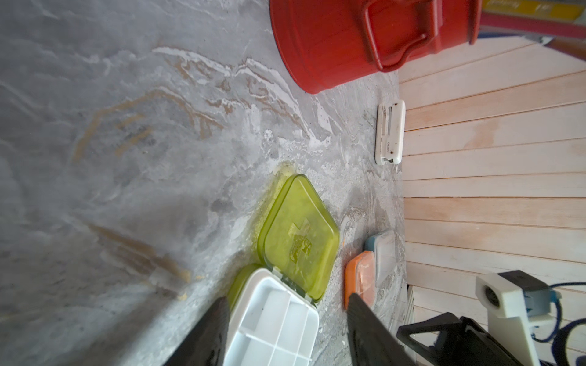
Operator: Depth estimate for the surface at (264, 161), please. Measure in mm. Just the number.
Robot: 144
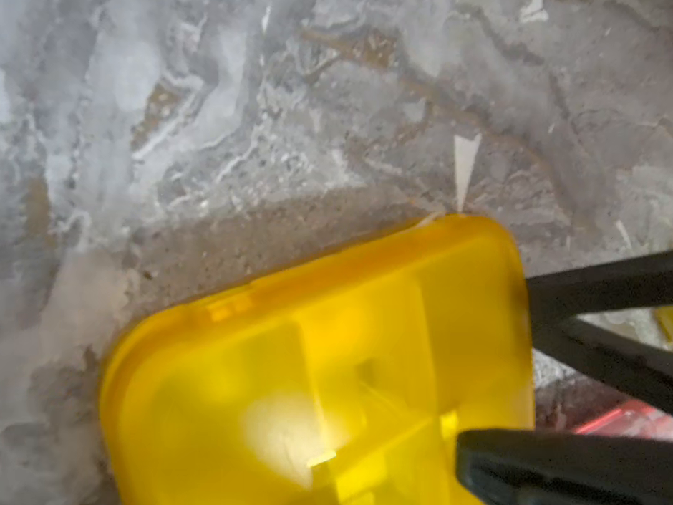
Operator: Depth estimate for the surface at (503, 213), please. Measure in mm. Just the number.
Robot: 139
